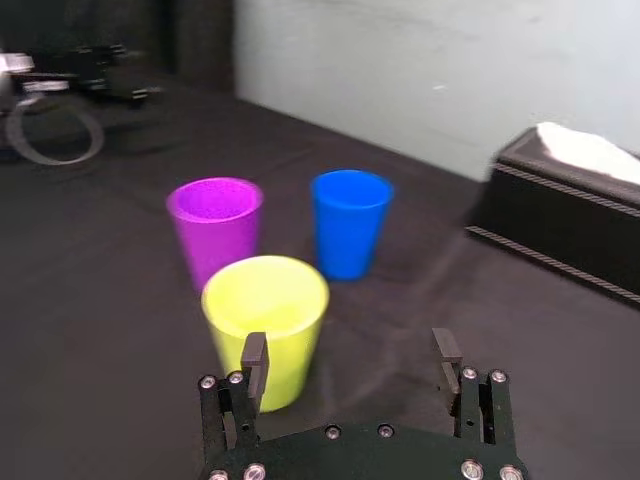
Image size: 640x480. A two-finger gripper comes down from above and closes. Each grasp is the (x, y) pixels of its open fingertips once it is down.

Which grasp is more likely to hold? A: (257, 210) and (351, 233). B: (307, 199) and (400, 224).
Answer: B

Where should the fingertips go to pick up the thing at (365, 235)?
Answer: [[299, 212], [396, 225]]

